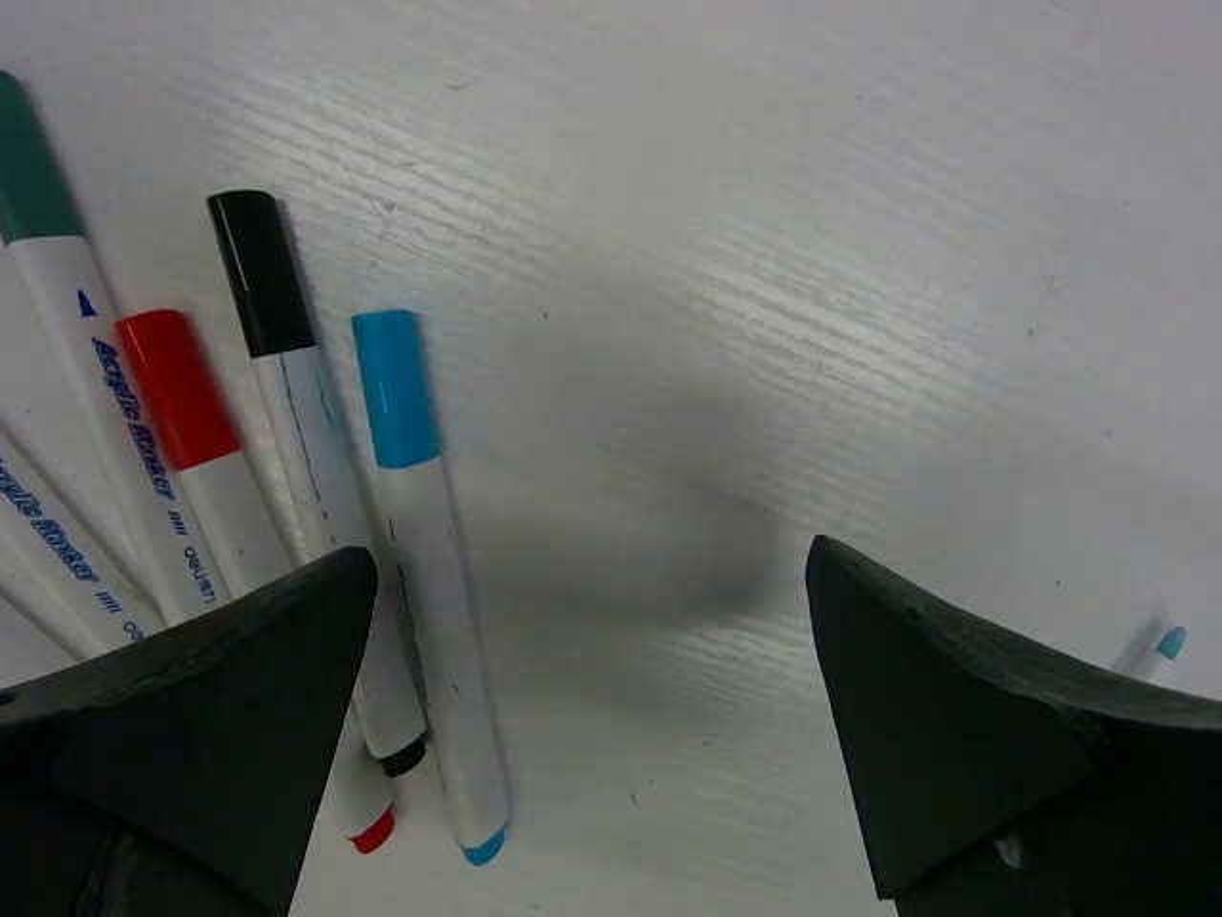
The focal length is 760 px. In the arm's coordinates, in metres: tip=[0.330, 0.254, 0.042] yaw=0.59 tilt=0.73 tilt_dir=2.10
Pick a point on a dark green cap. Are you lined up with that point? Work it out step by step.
Dark green cap: pixel (29, 163)
Spot straight below the gripper: (586, 542)
Offset right in the picture ≈ -0.101 m
Offset up in the picture ≈ 0.076 m
Picture right, in the arm's axes = (cos(yaw), sin(yaw)) = (cos(0.59), sin(0.59)) = (0.831, 0.556)
Picture up, in the arm's axes = (-sin(yaw), cos(yaw)) = (-0.556, 0.831)
Move = offset right * picture right + offset up * picture up = -0.101 * (0.831, 0.556) + 0.076 * (-0.556, 0.831) = (-0.126, 0.007) m
New position = tip + move = (0.330, 0.254) + (-0.126, 0.007) = (0.204, 0.261) m
Length of the move = sqrt((-0.126)^2 + 0.007^2) = 0.126 m
Lined up (within 0.02 m)? 0.126 >= 0.02, so no
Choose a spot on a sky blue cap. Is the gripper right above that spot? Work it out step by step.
Sky blue cap: pixel (394, 388)
Spot straight below the gripper: (586, 542)
Offset right in the picture ≈ -0.038 m
Offset up in the picture ≈ 0.034 m
Picture right, in the arm's axes = (cos(yaw), sin(yaw)) = (cos(0.59), sin(0.59)) = (0.831, 0.556)
Picture up, in the arm's axes = (-sin(yaw), cos(yaw)) = (-0.556, 0.831)
Move = offset right * picture right + offset up * picture up = -0.038 * (0.831, 0.556) + 0.034 * (-0.556, 0.831) = (-0.050, 0.007) m
New position = tip + move = (0.330, 0.254) + (-0.050, 0.007) = (0.280, 0.261) m
Length of the move = sqrt((-0.050)^2 + 0.007^2) = 0.050 m
Lined up (within 0.02 m)? 0.050 >= 0.02, so no
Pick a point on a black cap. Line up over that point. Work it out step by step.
Black cap: pixel (258, 272)
Spot straight below the gripper: (586, 542)
Offset right in the picture ≈ -0.061 m
Offset up in the picture ≈ 0.056 m
Picture right, in the arm's axes = (cos(yaw), sin(yaw)) = (cos(0.59), sin(0.59)) = (0.831, 0.556)
Picture up, in the arm's axes = (-sin(yaw), cos(yaw)) = (-0.556, 0.831)
Move = offset right * picture right + offset up * picture up = -0.061 * (0.831, 0.556) + 0.056 * (-0.556, 0.831) = (-0.082, 0.013) m
New position = tip + move = (0.330, 0.254) + (-0.082, 0.013) = (0.248, 0.267) m
Length of the move = sqrt((-0.082)^2 + 0.013^2) = 0.083 m
Lined up before the move (within 0.02 m)? 0.083 >= 0.02, so no
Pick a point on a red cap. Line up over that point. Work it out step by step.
Red cap: pixel (178, 388)
Spot straight below the gripper: (586, 542)
Offset right in the picture ≈ -0.079 m
Offset up in the picture ≈ 0.035 m
Picture right, in the arm's axes = (cos(yaw), sin(yaw)) = (cos(0.59), sin(0.59)) = (0.831, 0.556)
Picture up, in the arm's axes = (-sin(yaw), cos(yaw)) = (-0.556, 0.831)
Move = offset right * picture right + offset up * picture up = -0.079 * (0.831, 0.556) + 0.035 * (-0.556, 0.831) = (-0.085, -0.015) m
New position = tip + move = (0.330, 0.254) + (-0.085, -0.015) = (0.245, 0.239) m
Length of the move = sqrt((-0.085)^2 + (-0.015)^2) = 0.086 m
Lined up before the move (within 0.02 m)? 0.086 >= 0.02, so no
